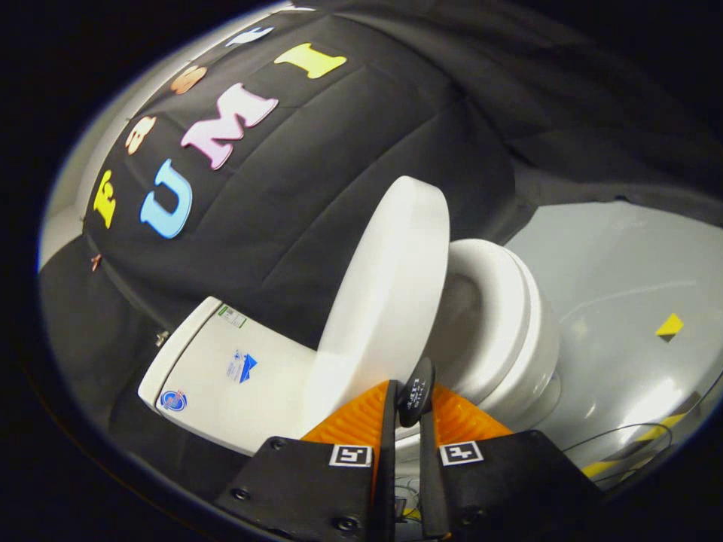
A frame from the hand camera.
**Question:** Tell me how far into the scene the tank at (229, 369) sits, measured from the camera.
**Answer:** about 34.8 centimetres

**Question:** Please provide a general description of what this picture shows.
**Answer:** The picture shows a gripper in front of a white toilet with its lid raised, standing on a grey floor before black fabric decorated with colourful letters.

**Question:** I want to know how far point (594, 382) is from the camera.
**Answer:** about 20.1 centimetres

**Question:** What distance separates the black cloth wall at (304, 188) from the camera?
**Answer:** about 73.4 centimetres

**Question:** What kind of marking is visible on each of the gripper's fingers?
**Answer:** Each finger bears a small black-and-white square marker.

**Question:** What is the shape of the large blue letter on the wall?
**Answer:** The large blue letter is shaped like a U, with a curved base and two arms.

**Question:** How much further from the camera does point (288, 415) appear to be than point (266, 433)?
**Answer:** about 4.8 centimetres

